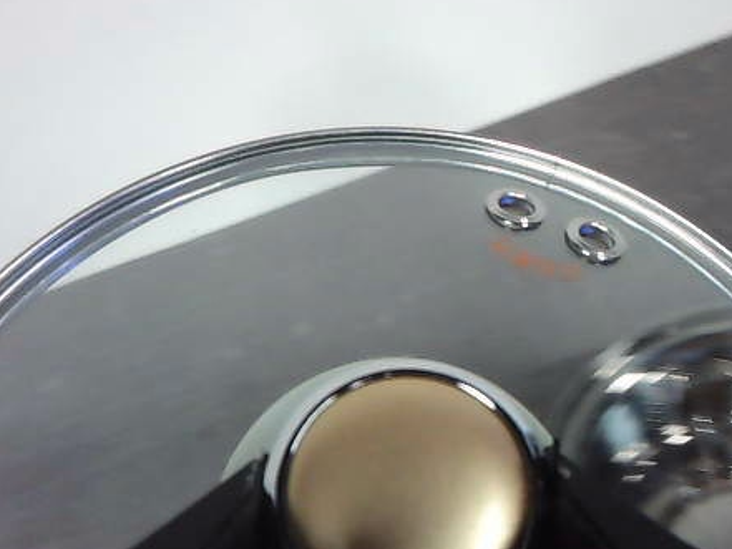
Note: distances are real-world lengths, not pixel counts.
Euclidean the spot at [291, 140]–the spot at [706, 15]:
74 cm
distance camera to the spot at [432, 125]:
81 cm
the spot at [435, 40] to the spot at [452, 153] dist:
59 cm
